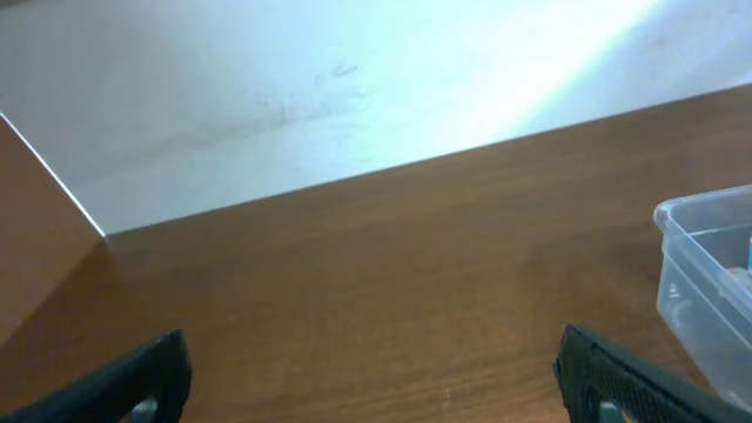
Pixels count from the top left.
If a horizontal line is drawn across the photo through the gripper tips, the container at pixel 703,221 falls above it.
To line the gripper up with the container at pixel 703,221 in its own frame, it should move 24 centimetres right and 6 centimetres down.
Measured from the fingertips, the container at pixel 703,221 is 30 centimetres away.
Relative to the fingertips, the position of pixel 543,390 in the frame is lower.
